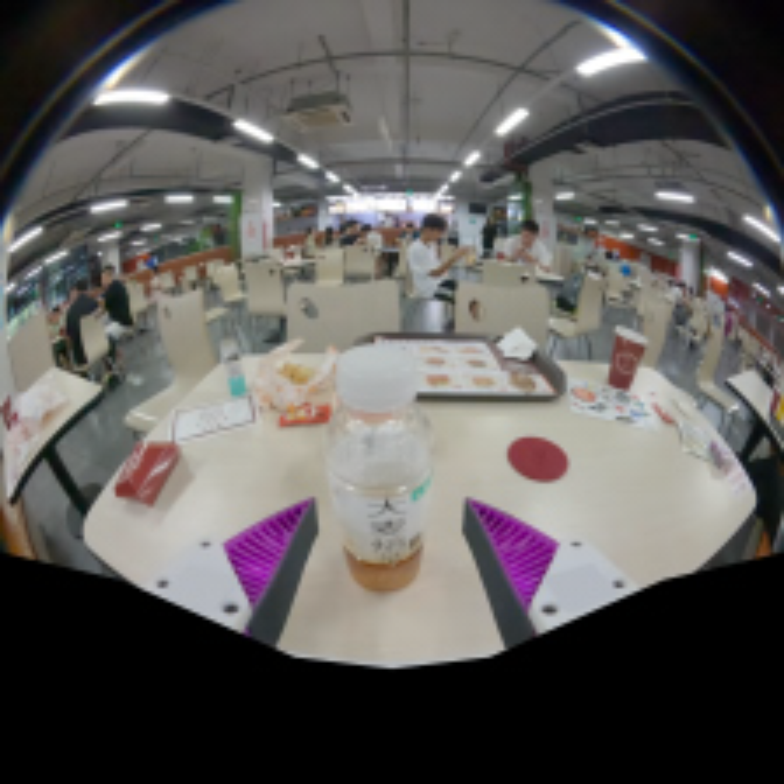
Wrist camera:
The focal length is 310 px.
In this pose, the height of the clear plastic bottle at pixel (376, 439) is 8.1 inches.
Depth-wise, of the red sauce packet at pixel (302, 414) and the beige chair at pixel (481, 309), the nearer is the red sauce packet.
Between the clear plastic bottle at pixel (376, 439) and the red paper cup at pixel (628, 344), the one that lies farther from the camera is the red paper cup.
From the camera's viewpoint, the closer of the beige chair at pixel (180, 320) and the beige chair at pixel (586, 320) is the beige chair at pixel (180, 320).
